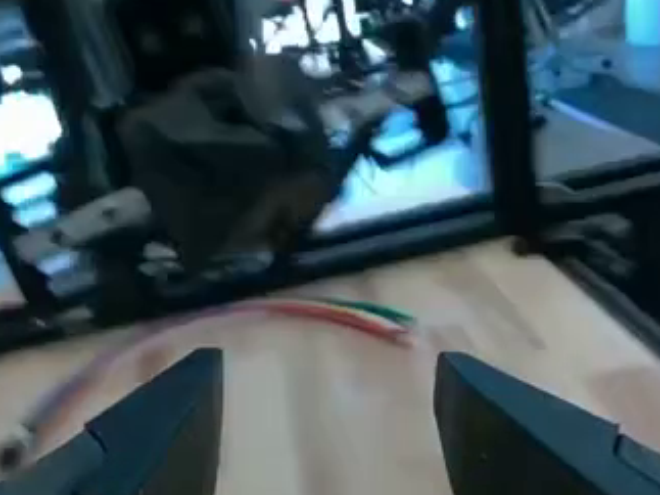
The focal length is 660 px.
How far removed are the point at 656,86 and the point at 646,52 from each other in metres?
0.456

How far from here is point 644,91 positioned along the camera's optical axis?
3561 mm

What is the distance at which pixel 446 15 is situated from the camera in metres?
0.543

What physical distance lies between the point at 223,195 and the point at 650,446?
0.274 meters

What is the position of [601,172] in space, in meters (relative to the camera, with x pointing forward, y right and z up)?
(0.649, 0.254, 0.070)

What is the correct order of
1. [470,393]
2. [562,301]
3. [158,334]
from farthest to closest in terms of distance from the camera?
[158,334] > [562,301] > [470,393]

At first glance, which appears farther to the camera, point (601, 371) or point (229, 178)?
point (601, 371)

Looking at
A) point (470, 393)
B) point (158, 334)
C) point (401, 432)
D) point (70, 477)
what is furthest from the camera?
point (158, 334)

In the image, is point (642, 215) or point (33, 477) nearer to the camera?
point (33, 477)

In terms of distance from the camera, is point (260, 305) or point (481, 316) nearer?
point (481, 316)

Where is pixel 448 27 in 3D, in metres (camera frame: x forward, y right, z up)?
(0.548, 0.094, 0.177)

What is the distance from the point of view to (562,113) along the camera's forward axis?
3.469 metres

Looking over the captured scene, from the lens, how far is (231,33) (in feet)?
0.877

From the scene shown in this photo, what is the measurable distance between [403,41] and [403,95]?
0.073ft

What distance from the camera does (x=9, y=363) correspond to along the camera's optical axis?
0.575m

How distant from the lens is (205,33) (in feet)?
0.864

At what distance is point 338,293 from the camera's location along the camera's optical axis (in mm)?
582

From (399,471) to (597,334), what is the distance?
7.01 inches

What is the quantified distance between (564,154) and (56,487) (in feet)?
10.101

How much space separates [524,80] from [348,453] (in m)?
0.338

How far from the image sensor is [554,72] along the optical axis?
3956mm

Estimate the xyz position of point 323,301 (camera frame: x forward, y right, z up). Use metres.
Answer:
(0.568, -0.007, -0.047)

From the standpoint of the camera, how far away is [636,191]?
23.86 inches
